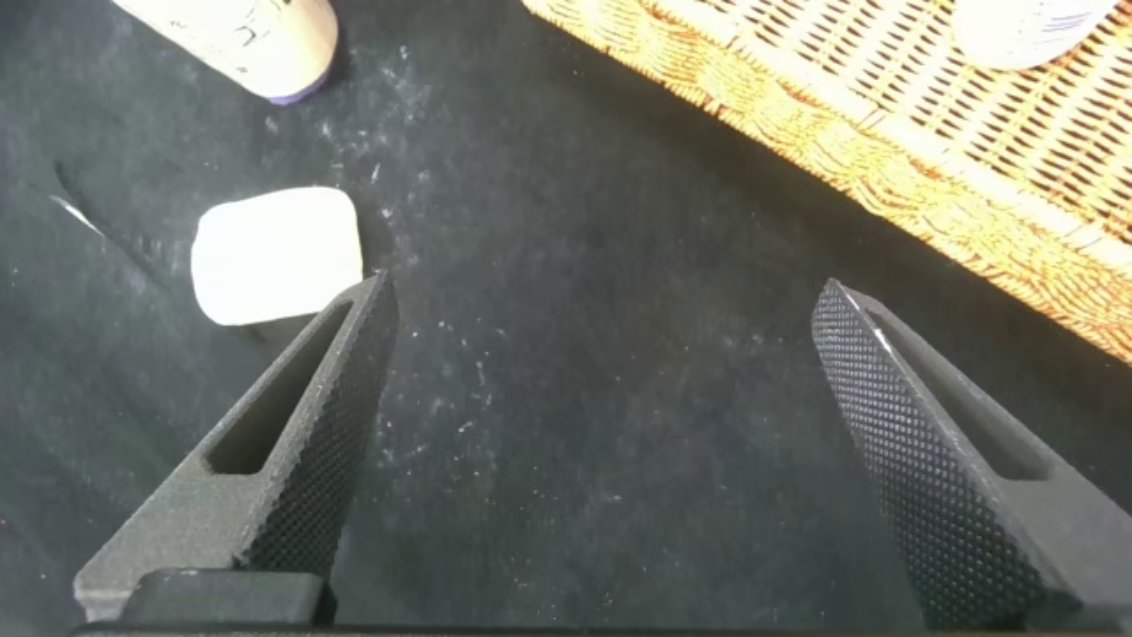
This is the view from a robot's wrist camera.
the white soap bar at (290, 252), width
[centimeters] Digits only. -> 6.2
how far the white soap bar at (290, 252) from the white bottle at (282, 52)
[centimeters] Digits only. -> 9.6
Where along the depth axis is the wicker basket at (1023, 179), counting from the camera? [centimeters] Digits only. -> 24.4
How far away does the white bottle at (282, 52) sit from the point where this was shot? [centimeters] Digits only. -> 27.6
